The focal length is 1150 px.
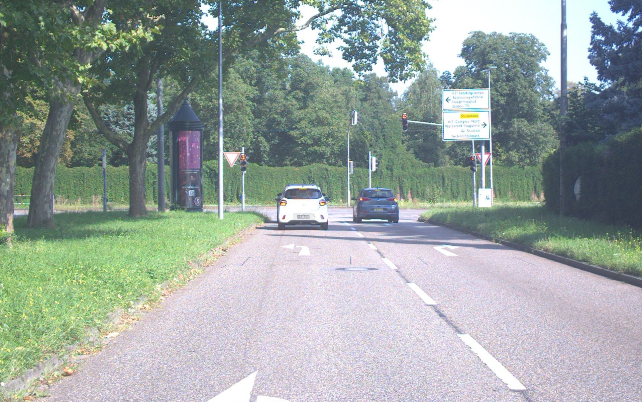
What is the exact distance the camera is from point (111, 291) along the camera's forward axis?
12.5 metres

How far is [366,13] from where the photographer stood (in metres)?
44.6

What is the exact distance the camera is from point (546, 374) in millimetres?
9151

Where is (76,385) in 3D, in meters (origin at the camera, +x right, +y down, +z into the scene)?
(-1.79, 1.37, 8.45)

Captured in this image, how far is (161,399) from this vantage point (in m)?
7.88

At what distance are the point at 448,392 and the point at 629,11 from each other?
31462 millimetres

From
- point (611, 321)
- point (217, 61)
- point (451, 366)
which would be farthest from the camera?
point (217, 61)

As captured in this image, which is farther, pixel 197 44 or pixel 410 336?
pixel 197 44

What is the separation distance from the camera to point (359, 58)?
46415mm

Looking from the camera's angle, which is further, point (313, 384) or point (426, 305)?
point (426, 305)

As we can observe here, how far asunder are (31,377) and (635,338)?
19.3ft

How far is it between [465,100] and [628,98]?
688 inches

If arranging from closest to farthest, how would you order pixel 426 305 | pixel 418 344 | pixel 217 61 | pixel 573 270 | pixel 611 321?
pixel 418 344 < pixel 611 321 < pixel 426 305 < pixel 573 270 < pixel 217 61

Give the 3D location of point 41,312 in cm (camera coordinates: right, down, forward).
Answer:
(-245, 101, 1011)

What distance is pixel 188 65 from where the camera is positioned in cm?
4051

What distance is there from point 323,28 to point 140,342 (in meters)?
34.5

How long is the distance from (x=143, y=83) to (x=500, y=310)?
29937mm

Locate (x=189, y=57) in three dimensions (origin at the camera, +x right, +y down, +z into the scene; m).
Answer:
(-4.59, -4.88, 40.48)

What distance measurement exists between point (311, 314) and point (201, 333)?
6.29 feet

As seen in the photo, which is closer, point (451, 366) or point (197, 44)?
point (451, 366)

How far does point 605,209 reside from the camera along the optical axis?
37.3 metres

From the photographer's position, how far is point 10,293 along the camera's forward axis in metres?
11.0

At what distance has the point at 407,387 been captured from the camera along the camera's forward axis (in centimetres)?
840
